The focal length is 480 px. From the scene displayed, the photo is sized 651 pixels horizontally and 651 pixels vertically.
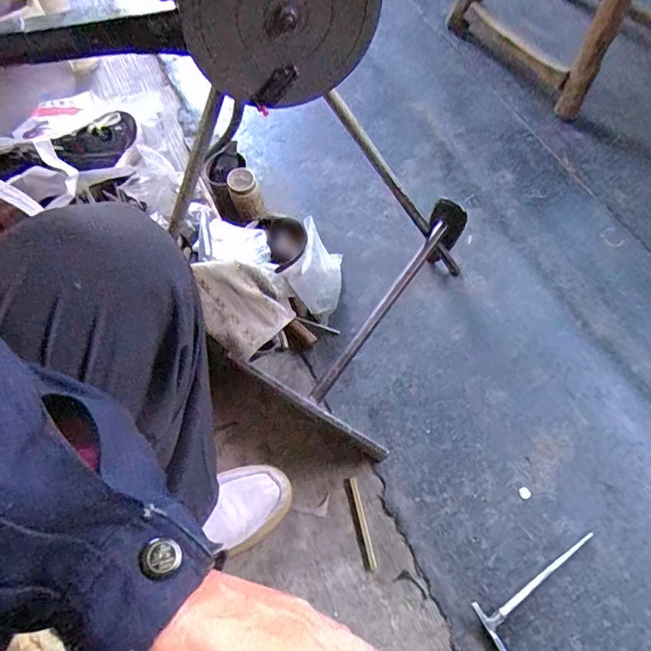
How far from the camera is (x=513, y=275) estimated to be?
2.579ft

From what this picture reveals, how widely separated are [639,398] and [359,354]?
410 mm

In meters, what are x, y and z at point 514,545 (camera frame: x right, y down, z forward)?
(0.243, 0.283, 0.621)

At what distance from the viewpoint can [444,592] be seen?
601mm

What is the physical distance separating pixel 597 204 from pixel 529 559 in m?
0.580

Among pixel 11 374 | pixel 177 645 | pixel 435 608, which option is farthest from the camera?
pixel 435 608

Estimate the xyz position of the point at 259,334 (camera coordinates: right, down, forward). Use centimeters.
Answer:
(-8.6, 1.2, 63.2)

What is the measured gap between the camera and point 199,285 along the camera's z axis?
1.954 ft

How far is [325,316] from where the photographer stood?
733mm

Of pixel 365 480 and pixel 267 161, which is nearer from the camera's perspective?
pixel 365 480

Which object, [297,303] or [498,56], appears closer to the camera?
[297,303]

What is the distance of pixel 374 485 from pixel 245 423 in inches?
7.71

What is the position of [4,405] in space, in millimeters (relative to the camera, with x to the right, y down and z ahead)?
(-158, 39, 238)

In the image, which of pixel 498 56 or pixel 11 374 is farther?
pixel 498 56

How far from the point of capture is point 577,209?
82.2cm

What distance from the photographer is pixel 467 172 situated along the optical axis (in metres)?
0.876

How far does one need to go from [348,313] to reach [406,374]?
128mm

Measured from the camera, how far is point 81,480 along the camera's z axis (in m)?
0.227

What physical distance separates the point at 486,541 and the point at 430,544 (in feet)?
0.239

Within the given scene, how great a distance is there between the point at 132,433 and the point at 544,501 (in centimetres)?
57.1

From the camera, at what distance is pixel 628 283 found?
0.772 meters

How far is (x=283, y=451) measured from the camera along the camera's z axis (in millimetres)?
662

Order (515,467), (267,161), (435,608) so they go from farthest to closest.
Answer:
(267,161), (515,467), (435,608)
